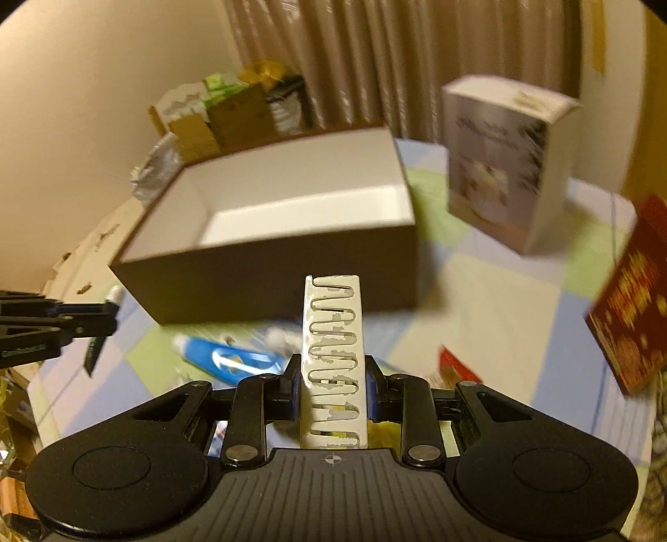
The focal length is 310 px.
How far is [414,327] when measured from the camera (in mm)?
303

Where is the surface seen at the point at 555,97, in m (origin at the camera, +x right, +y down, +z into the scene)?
(0.256, -0.212, 0.222)

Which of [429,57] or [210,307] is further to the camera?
[429,57]

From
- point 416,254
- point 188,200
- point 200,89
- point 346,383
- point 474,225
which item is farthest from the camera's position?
point 200,89

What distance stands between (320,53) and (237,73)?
451 millimetres

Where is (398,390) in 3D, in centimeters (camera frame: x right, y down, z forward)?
(2.2, 3.3, 9.1)

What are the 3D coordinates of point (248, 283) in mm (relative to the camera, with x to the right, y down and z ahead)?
(-79, -3, 300)

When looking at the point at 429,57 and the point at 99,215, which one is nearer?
the point at 429,57

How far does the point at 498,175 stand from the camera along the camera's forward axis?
0.966 ft

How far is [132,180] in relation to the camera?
38.71 inches

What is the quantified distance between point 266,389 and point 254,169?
0.441m

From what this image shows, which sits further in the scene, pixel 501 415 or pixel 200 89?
pixel 200 89

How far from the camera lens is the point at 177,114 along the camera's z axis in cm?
105.9

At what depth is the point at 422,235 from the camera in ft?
1.270

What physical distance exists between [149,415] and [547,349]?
1.070ft

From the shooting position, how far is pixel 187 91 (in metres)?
1.212

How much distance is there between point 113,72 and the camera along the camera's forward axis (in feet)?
3.382

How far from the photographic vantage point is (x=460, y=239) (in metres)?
0.369

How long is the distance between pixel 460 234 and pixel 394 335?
17.5 cm

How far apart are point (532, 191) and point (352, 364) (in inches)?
11.52

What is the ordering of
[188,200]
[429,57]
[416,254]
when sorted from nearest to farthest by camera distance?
[416,254] → [188,200] → [429,57]

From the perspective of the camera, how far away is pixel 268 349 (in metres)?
0.322
